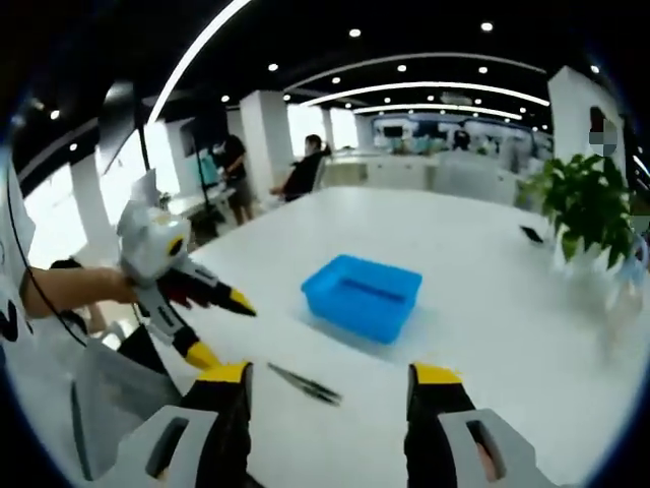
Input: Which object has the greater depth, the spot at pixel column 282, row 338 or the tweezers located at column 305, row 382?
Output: spot at pixel column 282, row 338
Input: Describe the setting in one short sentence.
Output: It is a large, bright office with a dark ceiling and people in the background.
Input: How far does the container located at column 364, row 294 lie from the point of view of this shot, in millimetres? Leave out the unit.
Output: 386
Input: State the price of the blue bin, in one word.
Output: Unknown
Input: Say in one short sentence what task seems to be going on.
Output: Someone seems to be using hand-held grippers to handle small items on a table, perhaps to put them in a bin.
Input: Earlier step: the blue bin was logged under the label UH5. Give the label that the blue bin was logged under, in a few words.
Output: The label was UH5.
